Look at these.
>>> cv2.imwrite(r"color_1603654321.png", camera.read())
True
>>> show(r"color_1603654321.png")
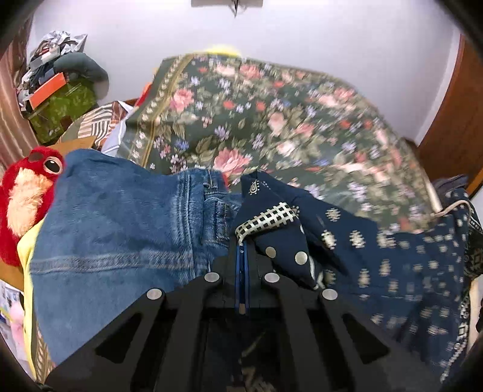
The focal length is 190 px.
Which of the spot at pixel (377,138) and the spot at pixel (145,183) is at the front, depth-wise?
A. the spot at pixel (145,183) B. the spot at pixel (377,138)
A. the spot at pixel (145,183)

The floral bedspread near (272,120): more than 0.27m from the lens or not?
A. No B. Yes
B. Yes

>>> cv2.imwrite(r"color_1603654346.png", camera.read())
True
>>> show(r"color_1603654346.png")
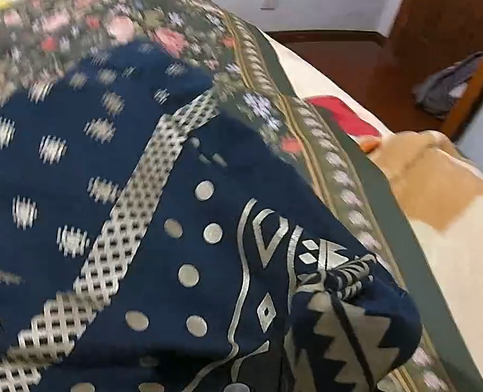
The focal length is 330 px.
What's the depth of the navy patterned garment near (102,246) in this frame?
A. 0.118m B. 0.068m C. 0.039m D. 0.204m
A. 0.118m

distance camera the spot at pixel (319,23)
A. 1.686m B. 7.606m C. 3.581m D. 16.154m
A. 1.686m

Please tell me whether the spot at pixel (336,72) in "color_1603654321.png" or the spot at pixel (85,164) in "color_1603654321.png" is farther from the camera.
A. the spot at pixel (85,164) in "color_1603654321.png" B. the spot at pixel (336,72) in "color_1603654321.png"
B. the spot at pixel (336,72) in "color_1603654321.png"

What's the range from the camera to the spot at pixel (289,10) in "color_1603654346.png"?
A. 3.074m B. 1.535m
B. 1.535m

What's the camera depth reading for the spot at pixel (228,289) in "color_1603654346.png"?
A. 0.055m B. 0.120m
B. 0.120m

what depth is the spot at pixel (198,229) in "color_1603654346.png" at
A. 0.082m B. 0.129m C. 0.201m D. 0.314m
B. 0.129m

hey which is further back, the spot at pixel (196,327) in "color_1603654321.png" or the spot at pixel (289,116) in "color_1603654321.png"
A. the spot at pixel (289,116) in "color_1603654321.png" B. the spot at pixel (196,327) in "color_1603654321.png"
A. the spot at pixel (289,116) in "color_1603654321.png"

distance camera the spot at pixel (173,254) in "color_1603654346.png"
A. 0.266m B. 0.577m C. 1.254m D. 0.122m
D. 0.122m

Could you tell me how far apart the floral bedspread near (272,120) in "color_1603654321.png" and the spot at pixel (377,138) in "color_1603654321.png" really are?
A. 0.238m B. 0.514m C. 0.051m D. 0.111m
A. 0.238m

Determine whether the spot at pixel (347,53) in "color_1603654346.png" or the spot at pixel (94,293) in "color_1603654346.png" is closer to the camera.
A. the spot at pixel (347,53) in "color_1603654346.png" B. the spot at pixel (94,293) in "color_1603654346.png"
B. the spot at pixel (94,293) in "color_1603654346.png"

